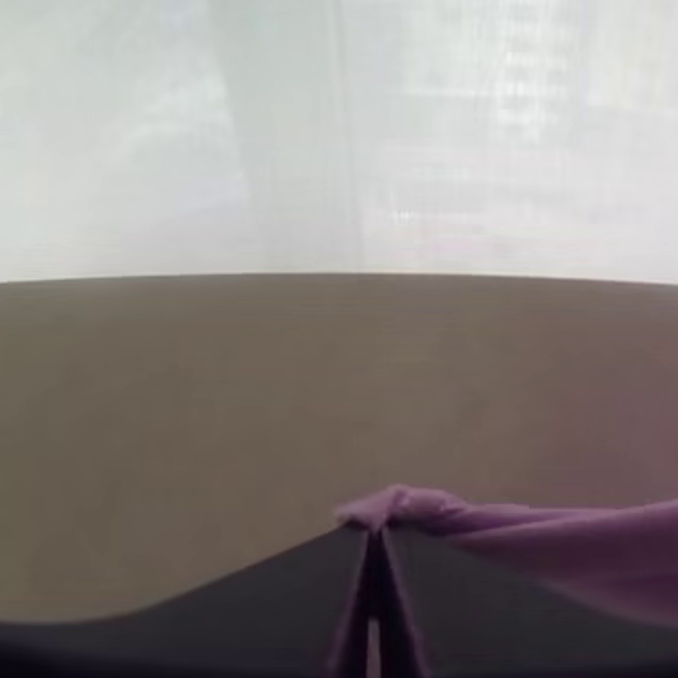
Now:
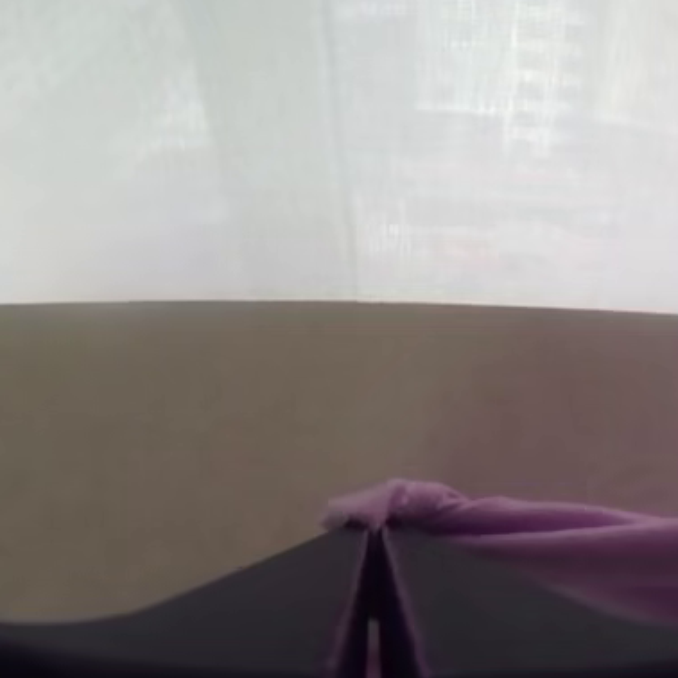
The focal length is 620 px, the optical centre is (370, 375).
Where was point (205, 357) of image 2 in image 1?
[248, 318]
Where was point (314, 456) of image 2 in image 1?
[349, 396]
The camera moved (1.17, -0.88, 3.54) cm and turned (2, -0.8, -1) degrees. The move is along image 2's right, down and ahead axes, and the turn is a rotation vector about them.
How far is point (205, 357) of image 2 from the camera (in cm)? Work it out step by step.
In image 1: (248, 318)
Lens distortion: small
Corrected for the turn = (248, 318) rotated by (-2, 0.8, 1) degrees = (258, 338)
Disparity in x = 258 - 205 = 53 px
Pixels from centre = 258 - 370 = -112 px
Depth = (focal length × move right - pixels from centre × move ahead) / disparity = (620 × 1.17 - (-112) × 3.54) / 53 = (725.4 - (-396.48)) / 53 = 1121.88 / 53 = 21.2 cm
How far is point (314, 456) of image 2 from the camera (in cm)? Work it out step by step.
In image 1: (349, 396)
Lens distortion: small
Corrected for the turn = (349, 396) rotated by (-2, 0.8, 1) degrees = (357, 417)
Disparity in x = 357 - 314 = 43 px
Pixels from centre = 357 - 370 = -13 px
Depth = (focal length × move right - pixels from centre × move ahead) / disparity = (620 × 1.17 - (-13) × 3.54) / 43 = (725.4 - (-46.02)) / 43 = 771.42 / 43 = 17.9 cm
